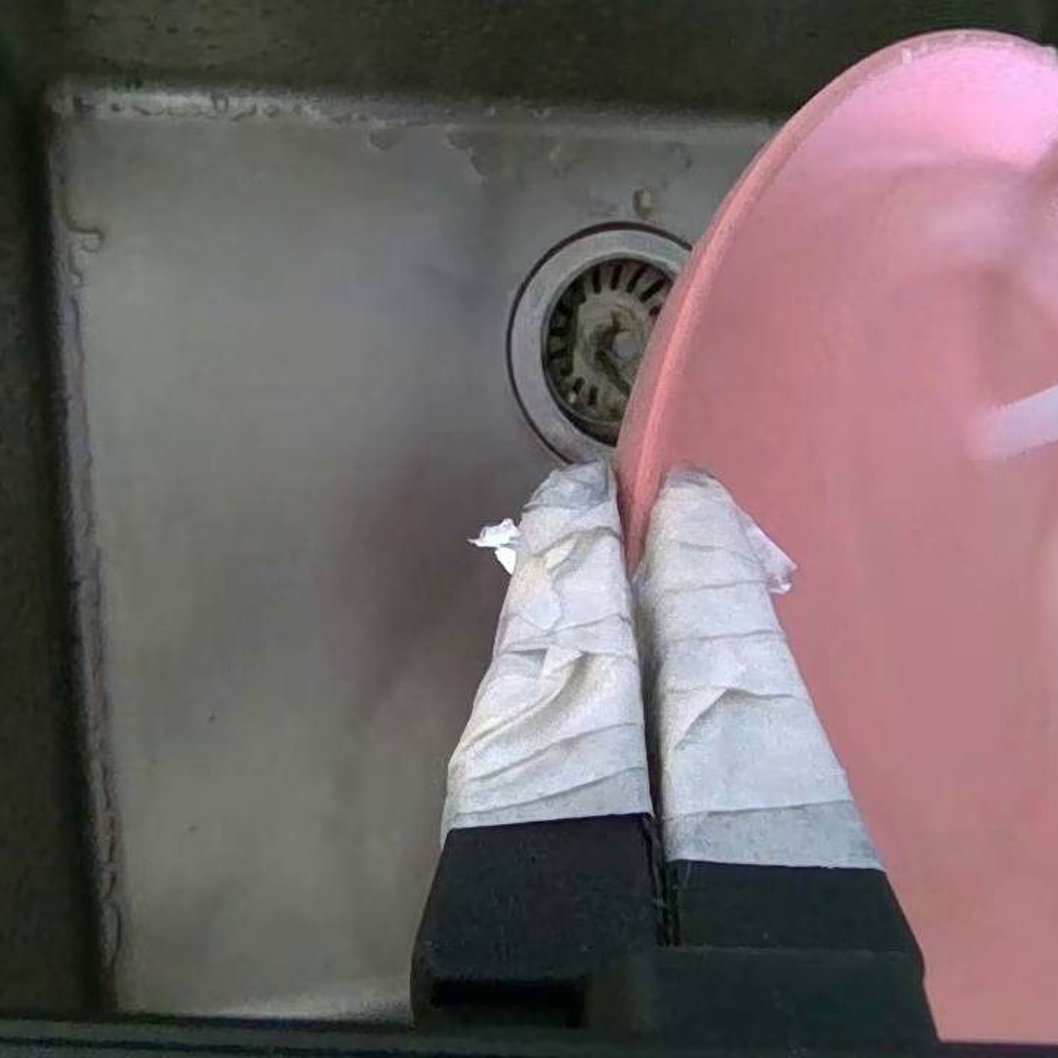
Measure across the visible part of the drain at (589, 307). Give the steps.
True span ≈ 11.5 cm
Edges: (541, 437), (620, 227)
Span in the image = √((620 - 541)² + (437 - 227)²) = 224 px
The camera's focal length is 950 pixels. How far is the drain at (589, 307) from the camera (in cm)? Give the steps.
Depth = focal length × true span / span in the image = 950 × 11.5 / 224 = 48.8 cm
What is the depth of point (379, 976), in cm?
42.6
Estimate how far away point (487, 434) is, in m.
0.455
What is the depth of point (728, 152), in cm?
49.0
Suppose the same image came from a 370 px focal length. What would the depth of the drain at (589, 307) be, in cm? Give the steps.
Depth = focal length × true span / span in the image = 370 × 11.5 / 224 = 19.0 cm
